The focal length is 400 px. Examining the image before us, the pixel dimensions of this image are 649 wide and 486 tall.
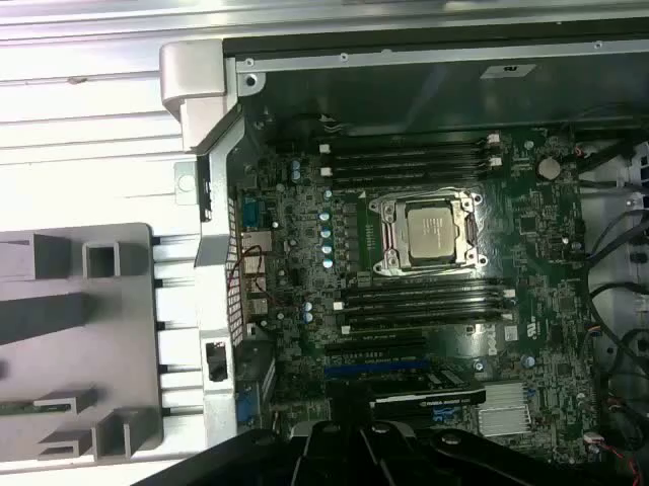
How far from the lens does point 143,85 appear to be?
0.378 meters

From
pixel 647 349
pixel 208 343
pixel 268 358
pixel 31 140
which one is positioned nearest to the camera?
pixel 208 343

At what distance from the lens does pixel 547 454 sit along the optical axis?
1.164 feet

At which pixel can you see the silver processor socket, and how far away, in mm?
(426, 233), 351 mm

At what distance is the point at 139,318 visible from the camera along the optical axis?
36.5 centimetres

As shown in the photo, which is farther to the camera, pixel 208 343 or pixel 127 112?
pixel 127 112

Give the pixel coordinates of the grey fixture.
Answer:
[61, 334]

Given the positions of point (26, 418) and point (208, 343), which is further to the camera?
point (26, 418)

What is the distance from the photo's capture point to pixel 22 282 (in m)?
0.361

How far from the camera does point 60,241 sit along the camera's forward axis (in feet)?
1.166

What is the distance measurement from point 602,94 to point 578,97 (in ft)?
0.049

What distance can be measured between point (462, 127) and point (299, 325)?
0.228 metres

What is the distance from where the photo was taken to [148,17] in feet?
1.246

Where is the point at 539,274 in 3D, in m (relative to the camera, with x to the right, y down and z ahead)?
(0.196, 0.023, 0.359)

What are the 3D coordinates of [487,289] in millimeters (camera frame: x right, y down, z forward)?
(146, 36, 356)

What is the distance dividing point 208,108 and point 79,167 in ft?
0.772

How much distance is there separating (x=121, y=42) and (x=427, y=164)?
0.311 m

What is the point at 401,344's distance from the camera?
35.4cm

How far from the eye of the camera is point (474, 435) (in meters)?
0.110
